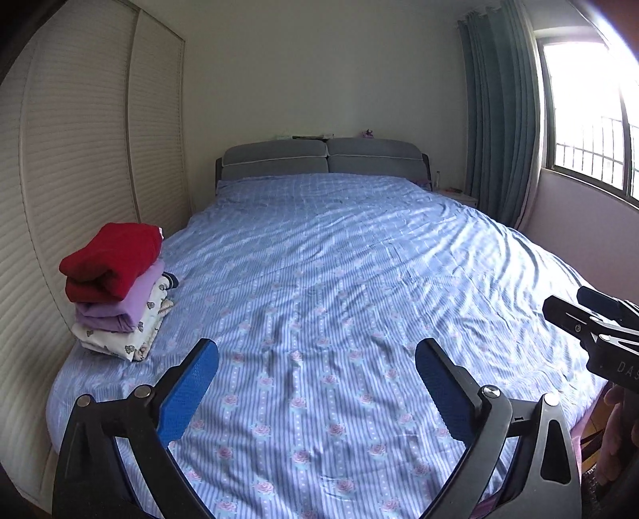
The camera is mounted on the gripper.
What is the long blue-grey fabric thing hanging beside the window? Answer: a curtain
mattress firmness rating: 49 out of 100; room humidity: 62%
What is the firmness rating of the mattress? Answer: 49 out of 100
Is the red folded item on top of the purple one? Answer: yes, it is
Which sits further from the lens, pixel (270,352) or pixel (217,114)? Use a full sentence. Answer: Measured from the camera, the farther of pixel (217,114) and pixel (270,352) is pixel (217,114).
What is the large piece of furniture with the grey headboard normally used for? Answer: sleeping on
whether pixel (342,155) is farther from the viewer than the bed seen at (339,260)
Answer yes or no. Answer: Yes
